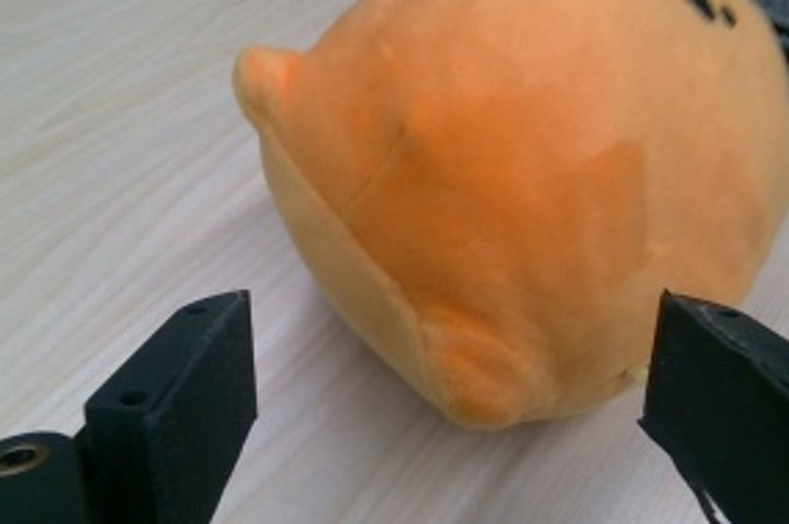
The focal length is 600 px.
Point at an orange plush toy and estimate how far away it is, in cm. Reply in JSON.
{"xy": [528, 128], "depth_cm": 12.3}
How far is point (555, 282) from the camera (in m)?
0.13
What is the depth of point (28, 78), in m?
0.27
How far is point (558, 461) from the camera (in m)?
0.18
